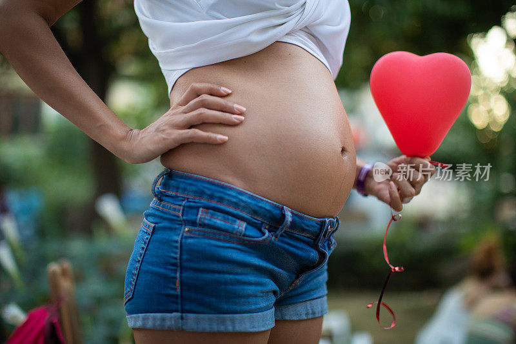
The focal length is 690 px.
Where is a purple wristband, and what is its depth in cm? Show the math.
Pixel: (362, 178)
Endpoints: (358, 193), (367, 162)
Size in the image = sqrt((367 - 358)**2 + (193 - 162)**2) = 32 px
Real size ~ 5.9 cm
Depth = focal length * real size / size in the image = 690 * 5.9 / 32 = 127.2 cm
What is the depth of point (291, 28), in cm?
106.8
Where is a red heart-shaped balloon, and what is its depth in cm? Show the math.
Pixel: (420, 97)
Endpoints: (415, 155), (425, 55)
Size in the image = sqrt((425 - 415)**2 + (155 - 55)**2) = 100 px
Real size ~ 17.7 cm
Depth = focal length * real size / size in the image = 690 * 17.7 / 100 = 122.1 cm
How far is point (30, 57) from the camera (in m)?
1.037
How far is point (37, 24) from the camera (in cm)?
103.9
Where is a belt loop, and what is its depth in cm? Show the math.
Pixel: (284, 222)
Endpoints: (276, 239), (289, 210)
Size in the image = sqrt((289 - 276)**2 + (239 - 210)**2) = 32 px
Real size ~ 4.8 cm
Depth = focal length * real size / size in the image = 690 * 4.8 / 32 = 103.5 cm
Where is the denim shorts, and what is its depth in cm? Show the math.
Pixel: (224, 259)
Endpoints: (131, 255), (325, 263)
Size in the image = sqrt((325 - 131)**2 + (263 - 255)**2) = 194 px
Real size ~ 27.9 cm
Depth = focal length * real size / size in the image = 690 * 27.9 / 194 = 99.2 cm
